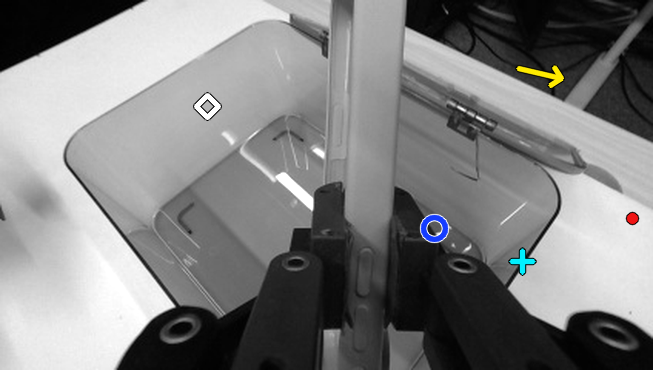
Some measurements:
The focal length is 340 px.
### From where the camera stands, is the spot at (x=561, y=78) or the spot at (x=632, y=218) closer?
the spot at (x=632, y=218)

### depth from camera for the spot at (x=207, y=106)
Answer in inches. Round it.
10 inches

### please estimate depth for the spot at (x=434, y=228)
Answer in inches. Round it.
10 inches

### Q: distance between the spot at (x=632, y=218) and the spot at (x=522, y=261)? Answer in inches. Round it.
7 inches

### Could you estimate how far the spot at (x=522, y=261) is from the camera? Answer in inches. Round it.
6 inches

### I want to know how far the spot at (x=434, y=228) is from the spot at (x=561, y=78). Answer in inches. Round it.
56 inches

